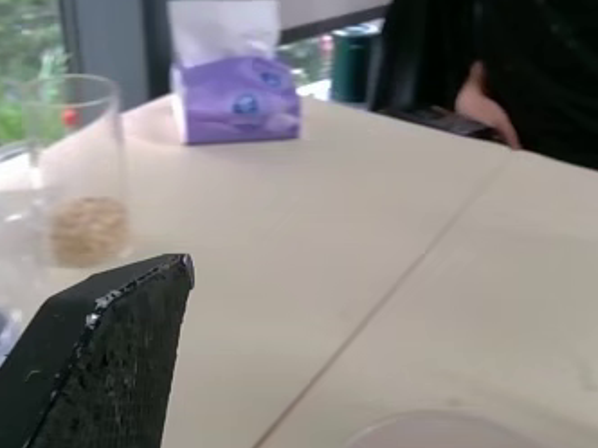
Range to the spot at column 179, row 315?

10.0cm

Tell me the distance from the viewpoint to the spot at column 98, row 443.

7.2cm

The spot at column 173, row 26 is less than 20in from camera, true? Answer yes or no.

no

